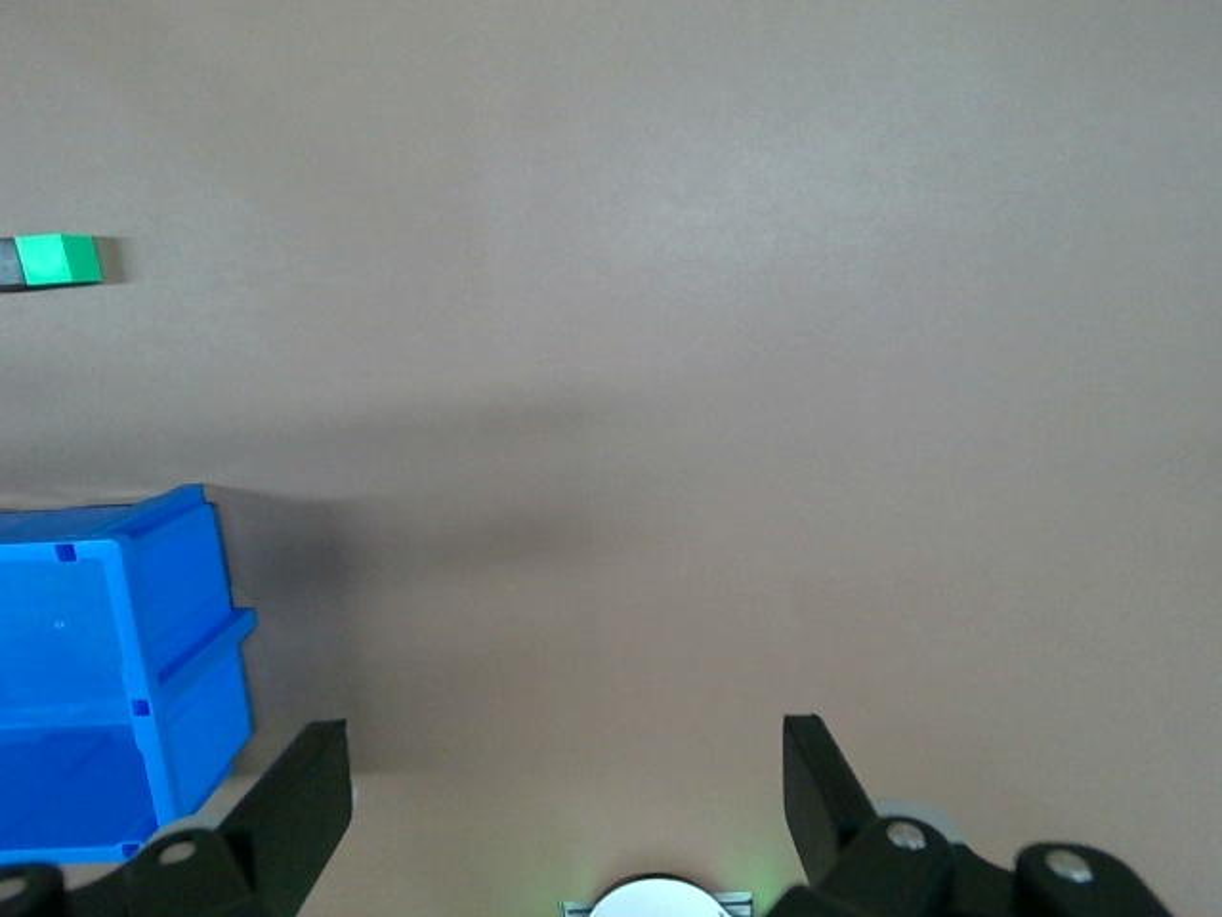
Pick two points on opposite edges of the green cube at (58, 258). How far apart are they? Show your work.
True size ~ 3.6 cm
Edge pixels: (57, 233), (60, 283)
Size in pixels = sqrt((60 - 57)**2 + (283 - 233)**2) = 50 px
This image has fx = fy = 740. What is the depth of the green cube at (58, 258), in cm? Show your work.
Depth = focal length * true size / size in pixels = 740 * 3.6 / 50 = 53.3 cm
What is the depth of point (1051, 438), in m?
0.60
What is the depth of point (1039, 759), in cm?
66.8
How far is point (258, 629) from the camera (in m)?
0.66
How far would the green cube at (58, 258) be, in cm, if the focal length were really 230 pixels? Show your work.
Depth = focal length * true size / size in pixels = 230 * 3.6 / 50 = 16.6 cm
